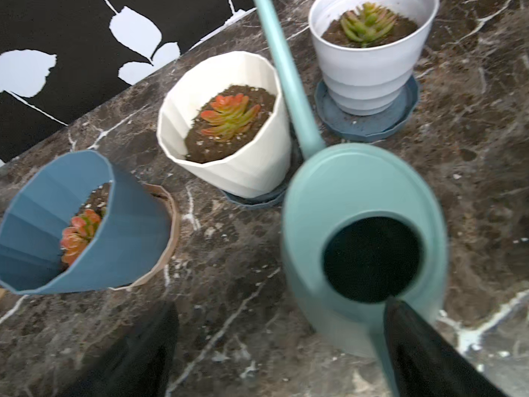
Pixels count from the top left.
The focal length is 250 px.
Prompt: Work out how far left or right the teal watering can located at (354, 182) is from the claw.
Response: That's 4.1 centimeters to the right.

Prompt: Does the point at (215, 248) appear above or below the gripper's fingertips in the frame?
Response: In the frame, the point at (215, 248) is above the gripper's fingertips.

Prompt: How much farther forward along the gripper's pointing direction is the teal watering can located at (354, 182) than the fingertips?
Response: About 5.8 centimeters along the axis.

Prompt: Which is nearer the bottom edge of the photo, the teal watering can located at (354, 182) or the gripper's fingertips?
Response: The gripper's fingertips are nearer the bottom of the photo than the teal watering can located at (354, 182).

